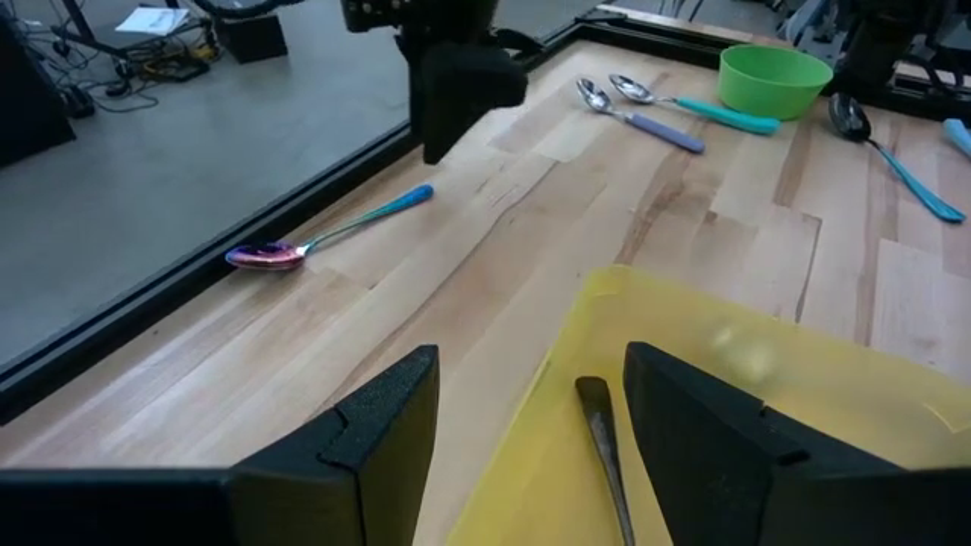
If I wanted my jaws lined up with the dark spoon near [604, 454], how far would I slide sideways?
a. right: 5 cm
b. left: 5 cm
a

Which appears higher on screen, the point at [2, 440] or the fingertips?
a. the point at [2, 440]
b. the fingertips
b

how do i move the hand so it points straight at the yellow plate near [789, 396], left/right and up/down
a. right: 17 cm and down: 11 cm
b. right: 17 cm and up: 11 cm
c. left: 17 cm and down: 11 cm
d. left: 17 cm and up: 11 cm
a

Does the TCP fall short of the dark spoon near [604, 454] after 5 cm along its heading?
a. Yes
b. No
a

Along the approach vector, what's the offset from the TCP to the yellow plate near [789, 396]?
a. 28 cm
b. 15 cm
b

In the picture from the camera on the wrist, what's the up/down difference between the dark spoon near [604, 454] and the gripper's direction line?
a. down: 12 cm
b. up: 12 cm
a

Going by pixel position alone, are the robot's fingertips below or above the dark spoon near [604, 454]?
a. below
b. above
b

